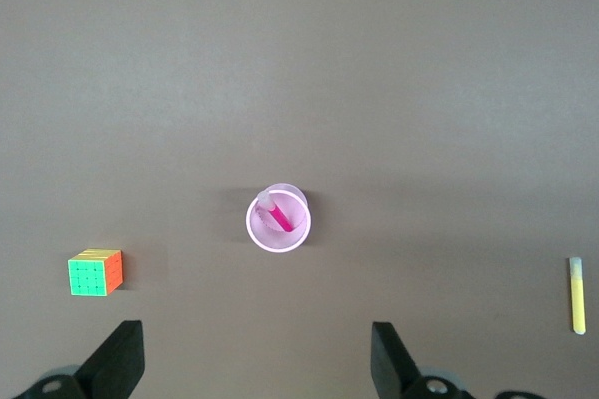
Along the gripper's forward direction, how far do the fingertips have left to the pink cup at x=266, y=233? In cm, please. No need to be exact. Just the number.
44

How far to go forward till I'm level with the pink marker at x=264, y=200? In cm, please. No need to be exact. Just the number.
40

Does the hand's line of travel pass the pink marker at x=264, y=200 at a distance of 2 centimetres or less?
no

